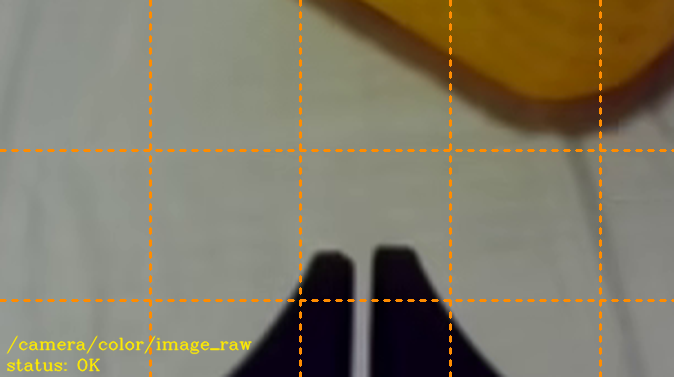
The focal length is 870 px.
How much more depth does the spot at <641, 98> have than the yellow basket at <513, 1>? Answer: 5.8 cm
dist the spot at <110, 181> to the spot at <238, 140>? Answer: 5.4 cm
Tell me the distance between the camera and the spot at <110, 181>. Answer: 33.3 cm
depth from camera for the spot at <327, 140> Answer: 33.7 cm
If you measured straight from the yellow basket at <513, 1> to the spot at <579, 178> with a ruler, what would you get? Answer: 7.8 cm
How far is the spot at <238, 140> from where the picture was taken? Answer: 34.0 cm
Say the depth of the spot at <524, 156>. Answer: 32.5 cm
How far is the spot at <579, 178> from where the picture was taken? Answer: 31.7 cm
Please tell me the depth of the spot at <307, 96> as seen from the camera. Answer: 35.1 cm
